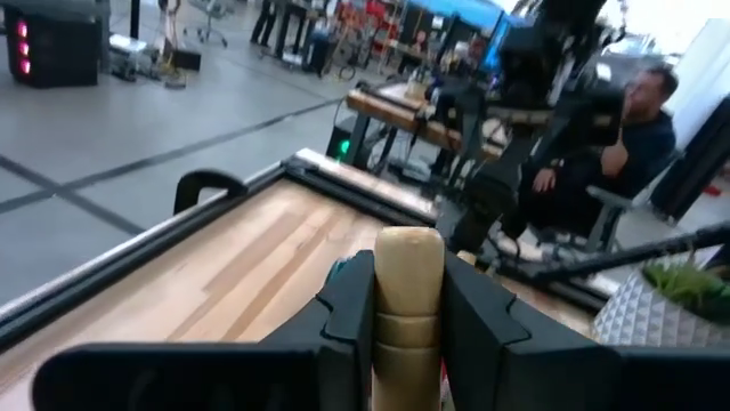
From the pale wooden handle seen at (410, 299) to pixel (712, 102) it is 549cm.
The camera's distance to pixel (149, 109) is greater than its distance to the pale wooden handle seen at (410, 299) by 290cm.
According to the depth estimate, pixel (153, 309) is 37cm from the camera.
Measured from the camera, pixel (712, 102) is 395cm away.
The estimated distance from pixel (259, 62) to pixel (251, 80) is 90cm.
